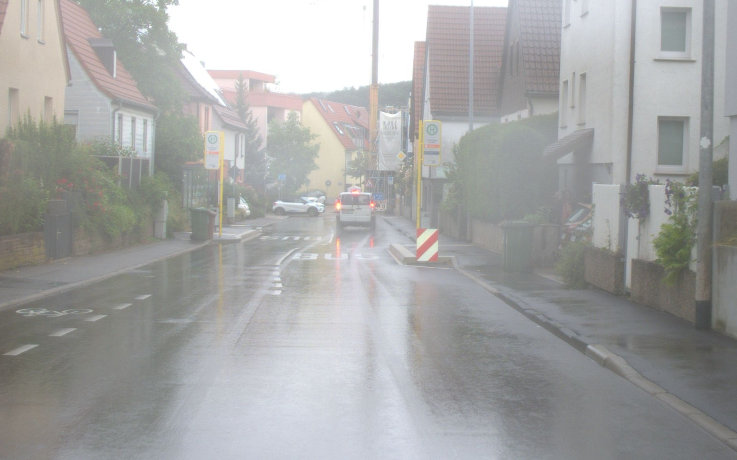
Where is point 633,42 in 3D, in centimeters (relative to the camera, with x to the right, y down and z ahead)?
(610, -427, 3159)

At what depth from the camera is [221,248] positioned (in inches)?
1831

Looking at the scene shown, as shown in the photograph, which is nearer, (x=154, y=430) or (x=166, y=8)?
(x=154, y=430)

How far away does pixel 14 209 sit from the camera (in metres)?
26.0

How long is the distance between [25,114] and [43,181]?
6755 mm

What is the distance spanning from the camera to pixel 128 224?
36422mm

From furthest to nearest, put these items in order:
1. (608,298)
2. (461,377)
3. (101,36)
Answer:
1. (101,36)
2. (461,377)
3. (608,298)

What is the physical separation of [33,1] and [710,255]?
24313 mm

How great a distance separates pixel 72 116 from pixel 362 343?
1281 cm

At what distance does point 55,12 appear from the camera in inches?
1462

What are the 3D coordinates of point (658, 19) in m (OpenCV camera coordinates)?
(6.66, -4.81, 31.56)

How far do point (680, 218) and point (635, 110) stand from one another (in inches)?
596

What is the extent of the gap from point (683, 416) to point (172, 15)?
51.0m

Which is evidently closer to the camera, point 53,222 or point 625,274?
point 625,274

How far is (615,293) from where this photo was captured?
67.1ft

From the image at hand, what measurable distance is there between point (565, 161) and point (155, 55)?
29.8m

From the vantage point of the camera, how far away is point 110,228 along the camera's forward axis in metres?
34.8

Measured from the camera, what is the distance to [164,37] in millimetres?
60091

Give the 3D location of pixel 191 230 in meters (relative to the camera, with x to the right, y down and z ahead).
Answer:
(-6.42, 0.00, 49.95)

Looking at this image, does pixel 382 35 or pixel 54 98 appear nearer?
pixel 382 35

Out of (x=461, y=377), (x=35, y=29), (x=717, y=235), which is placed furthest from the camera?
(x=35, y=29)

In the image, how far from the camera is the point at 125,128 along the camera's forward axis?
48.3m

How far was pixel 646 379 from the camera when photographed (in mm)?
11456
